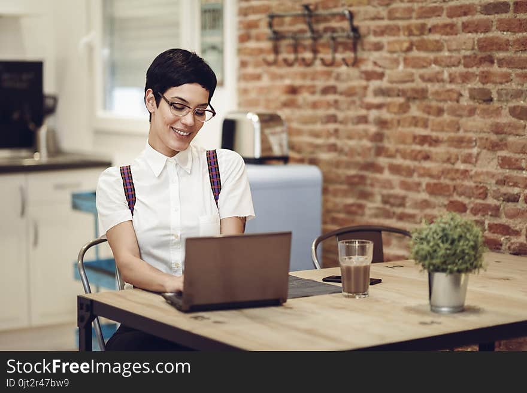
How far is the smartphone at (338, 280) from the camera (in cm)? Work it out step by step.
Opposite edges: (322, 278), (381, 281)
Physical span parallel to the image plane ≈ 17.4 cm
Span in the image = sqrt((381 - 322)^2 + (281 - 278)^2) = 59 px
Focal length ≈ 890 px
Distance = focal length * physical span / span in the image = 890 * 17.4 / 59 = 262.5 cm
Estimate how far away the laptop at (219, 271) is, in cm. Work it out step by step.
Opposite edges: (162, 295), (288, 287)
Physical span parallel to the image plane ≈ 30.6 cm
Span in the image = sqrt((288 - 162)^2 + (295 - 287)^2) = 126 px
Distance = focal length * physical span / span in the image = 890 * 30.6 / 126 = 216.1 cm
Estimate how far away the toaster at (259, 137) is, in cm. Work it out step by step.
Opposite edges: (221, 138), (288, 138)
Physical span parallel to the image plane ≈ 31.4 cm
Span in the image = 288 - 221 = 67 px
Distance = focal length * physical span / span in the image = 890 * 31.4 / 67 = 417.1 cm
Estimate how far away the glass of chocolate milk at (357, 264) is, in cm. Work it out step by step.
Opposite edges: (355, 239), (355, 297)
Physical span parallel to the image plane ≈ 15.4 cm
Span in the image = 297 - 239 = 58 px
Distance = focal length * physical span / span in the image = 890 * 15.4 / 58 = 236.3 cm
